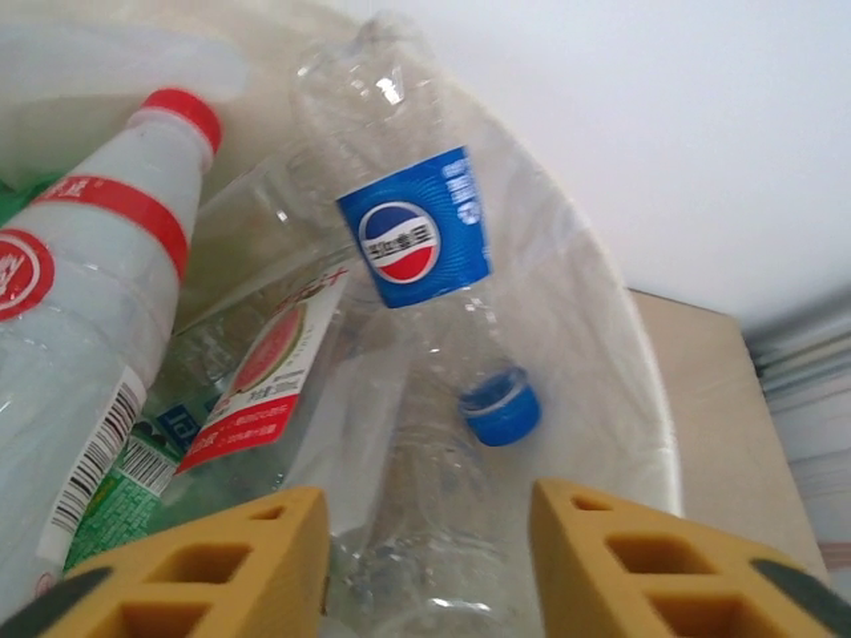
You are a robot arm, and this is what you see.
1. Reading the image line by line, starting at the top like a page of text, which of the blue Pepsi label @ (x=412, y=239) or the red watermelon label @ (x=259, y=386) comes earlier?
the blue Pepsi label
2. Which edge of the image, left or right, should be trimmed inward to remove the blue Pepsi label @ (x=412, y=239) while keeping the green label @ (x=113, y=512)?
right
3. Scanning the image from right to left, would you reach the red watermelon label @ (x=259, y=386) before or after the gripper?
after
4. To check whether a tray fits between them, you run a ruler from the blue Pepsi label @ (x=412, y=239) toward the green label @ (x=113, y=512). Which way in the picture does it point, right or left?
left
